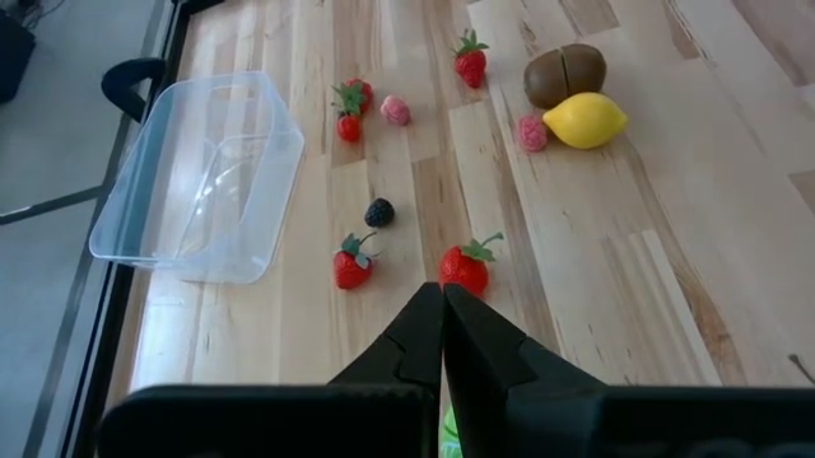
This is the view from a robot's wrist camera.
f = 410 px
Q: Give the dark berry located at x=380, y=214's coordinates in the camera frame, in cm, with axes x right, y down, z forward.
A: (-2.6, -1.6, 35.0)
Q: With the camera at the origin and axes x right, y down, z forward, what are the coordinates of the kiwi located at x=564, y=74 in cm?
A: (12.3, -12.7, 32.8)
